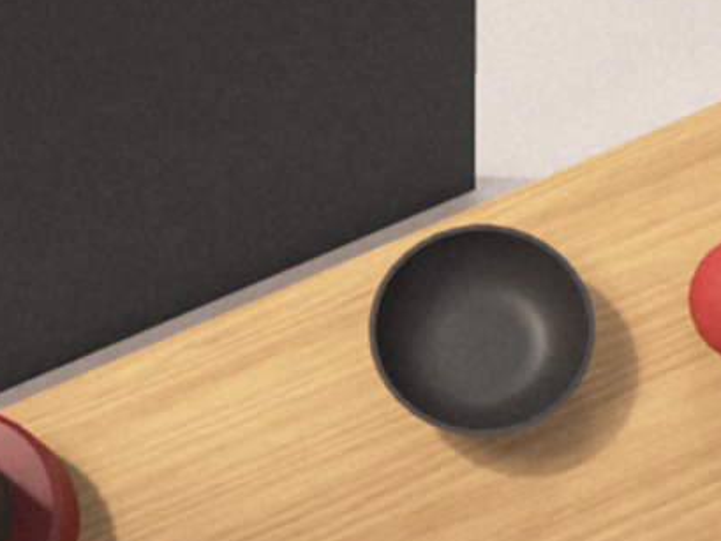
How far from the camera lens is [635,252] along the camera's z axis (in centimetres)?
66.2

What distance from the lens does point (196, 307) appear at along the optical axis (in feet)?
5.104

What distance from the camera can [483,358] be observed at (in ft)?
2.113

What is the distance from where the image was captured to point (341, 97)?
1.271m

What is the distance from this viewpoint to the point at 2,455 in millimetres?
613

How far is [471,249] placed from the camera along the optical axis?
64.9cm

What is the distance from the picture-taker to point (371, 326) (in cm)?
62.7

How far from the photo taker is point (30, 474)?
0.609 meters

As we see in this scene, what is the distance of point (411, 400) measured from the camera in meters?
0.620
